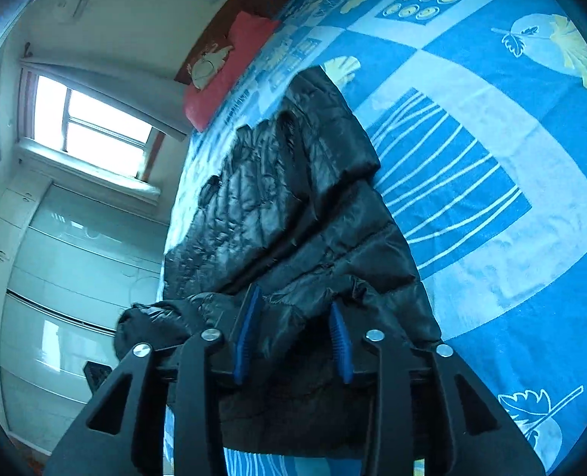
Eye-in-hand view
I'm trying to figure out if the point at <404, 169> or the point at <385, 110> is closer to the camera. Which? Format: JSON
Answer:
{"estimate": "point at <404, 169>"}
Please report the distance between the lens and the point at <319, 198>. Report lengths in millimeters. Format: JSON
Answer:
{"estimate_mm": 183}
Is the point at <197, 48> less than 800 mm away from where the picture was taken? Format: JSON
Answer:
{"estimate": false}
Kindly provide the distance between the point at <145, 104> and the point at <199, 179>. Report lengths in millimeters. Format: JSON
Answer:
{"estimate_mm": 1241}
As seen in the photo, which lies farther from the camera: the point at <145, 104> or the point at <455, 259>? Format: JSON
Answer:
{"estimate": "point at <145, 104>"}
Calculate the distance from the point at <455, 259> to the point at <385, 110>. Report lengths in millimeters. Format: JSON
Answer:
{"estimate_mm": 148}
